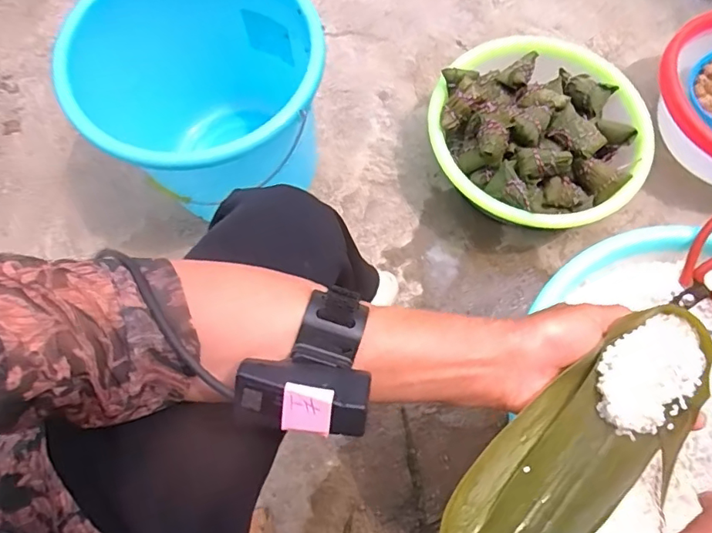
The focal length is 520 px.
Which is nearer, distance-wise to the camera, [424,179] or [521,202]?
[521,202]

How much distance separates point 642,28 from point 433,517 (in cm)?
104.7

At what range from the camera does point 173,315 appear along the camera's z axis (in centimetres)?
28.6

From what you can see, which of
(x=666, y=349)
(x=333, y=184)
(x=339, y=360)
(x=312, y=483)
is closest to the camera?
(x=339, y=360)

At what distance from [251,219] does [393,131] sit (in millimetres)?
694

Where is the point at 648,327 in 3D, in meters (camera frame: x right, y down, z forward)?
(0.200, 0.042, 0.337)

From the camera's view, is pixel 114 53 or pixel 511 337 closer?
pixel 511 337

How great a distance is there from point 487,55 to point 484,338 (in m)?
0.76

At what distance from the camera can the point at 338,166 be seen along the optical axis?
3.160 feet

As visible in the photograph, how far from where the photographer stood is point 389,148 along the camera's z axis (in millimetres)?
970

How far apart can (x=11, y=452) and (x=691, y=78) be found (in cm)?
113.0

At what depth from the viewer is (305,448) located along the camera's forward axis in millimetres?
762

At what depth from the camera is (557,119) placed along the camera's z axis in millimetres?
835

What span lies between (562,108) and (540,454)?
0.69 m

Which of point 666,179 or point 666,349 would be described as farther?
point 666,179

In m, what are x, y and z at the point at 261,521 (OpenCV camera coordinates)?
(-0.130, 0.357, 0.728)

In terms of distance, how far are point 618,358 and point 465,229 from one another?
0.60 metres

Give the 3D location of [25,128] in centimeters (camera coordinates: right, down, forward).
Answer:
(-60.0, -25.1, 102.0)

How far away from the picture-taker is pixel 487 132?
2.613 feet

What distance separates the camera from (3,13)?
1167 mm

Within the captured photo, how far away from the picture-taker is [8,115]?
1.04m

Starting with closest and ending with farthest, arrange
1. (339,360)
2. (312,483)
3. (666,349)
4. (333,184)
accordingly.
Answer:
(339,360)
(666,349)
(312,483)
(333,184)

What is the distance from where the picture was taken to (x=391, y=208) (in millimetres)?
934
